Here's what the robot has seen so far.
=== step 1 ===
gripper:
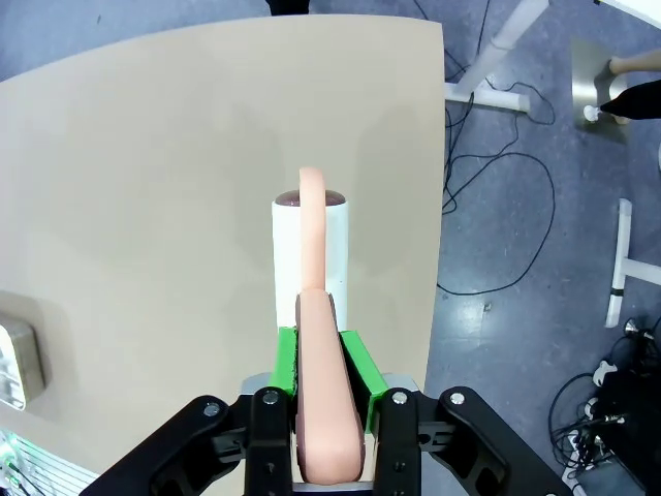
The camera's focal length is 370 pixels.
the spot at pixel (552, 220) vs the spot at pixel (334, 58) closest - The spot at pixel (334, 58)
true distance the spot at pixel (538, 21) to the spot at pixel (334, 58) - 126 centimeters
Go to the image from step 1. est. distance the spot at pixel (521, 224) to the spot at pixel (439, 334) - 47 centimeters
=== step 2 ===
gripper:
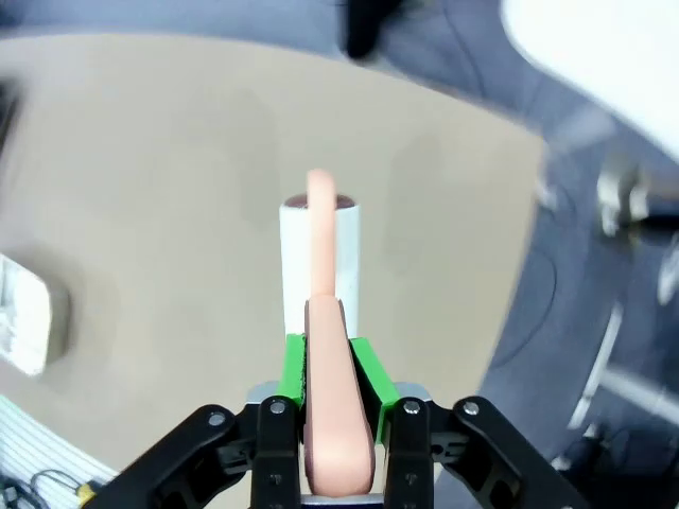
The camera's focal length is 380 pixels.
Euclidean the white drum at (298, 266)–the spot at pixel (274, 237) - 22 centimeters
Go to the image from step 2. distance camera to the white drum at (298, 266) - 20 centimeters
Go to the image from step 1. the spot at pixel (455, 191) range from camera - 116 centimeters
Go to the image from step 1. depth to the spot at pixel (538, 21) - 105 centimeters
